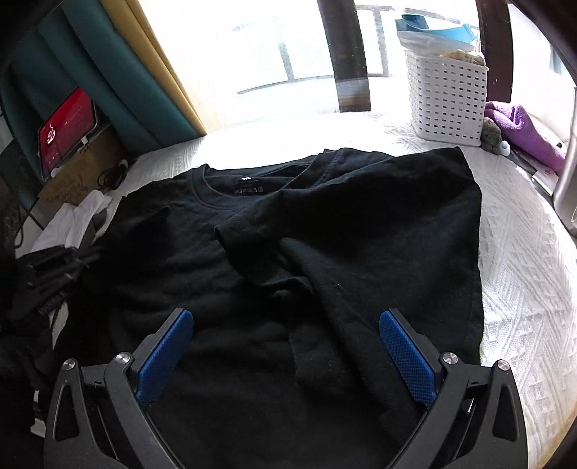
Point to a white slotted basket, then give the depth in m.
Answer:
(447, 97), 0.160 m

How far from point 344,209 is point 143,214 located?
0.836 ft

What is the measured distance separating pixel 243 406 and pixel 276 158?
10.13 inches

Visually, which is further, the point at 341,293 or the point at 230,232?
the point at 230,232

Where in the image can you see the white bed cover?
(523, 274)

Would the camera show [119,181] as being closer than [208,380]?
No

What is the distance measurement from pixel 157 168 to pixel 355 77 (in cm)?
42.1

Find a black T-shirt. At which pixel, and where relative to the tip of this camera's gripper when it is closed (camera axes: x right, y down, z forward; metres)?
[361, 224], offset (0.050, -0.052, 0.018)

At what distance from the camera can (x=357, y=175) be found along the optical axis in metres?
0.15

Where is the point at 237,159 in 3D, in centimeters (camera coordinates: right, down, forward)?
(-6.9, -12.0, 28.6)

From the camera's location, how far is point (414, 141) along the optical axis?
0.721 feet

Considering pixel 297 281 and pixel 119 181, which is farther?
pixel 119 181

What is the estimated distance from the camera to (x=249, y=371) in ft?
0.38

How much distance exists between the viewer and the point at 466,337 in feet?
0.28

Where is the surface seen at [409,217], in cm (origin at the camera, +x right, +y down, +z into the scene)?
(8.5, -2.0, 13.8)

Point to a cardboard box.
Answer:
(79, 173)

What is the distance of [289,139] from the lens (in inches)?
11.33

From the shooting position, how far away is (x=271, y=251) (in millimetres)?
156

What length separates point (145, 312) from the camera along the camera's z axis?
0.535 ft

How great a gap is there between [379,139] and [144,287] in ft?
1.02

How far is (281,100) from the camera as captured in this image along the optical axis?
1.299 ft
